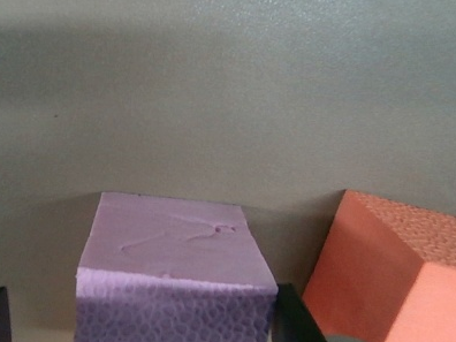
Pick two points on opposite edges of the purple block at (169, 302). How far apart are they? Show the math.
Real size ≈ 5.8 cm
Edge pixels: (77, 297), (271, 308)
Size in the image = √((271 - 77)² + (308 - 297)²) = 194 px
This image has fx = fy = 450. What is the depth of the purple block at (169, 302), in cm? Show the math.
Distance from the camera = focal length · real size / size in the image = 450 · 5.8 / 194 = 13.5 cm
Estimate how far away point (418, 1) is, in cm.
17.5
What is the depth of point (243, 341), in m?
0.14
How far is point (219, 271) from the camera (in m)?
0.14
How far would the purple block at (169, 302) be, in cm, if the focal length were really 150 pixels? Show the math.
Distance from the camera = focal length · real size / size in the image = 150 · 5.8 / 194 = 4.5 cm
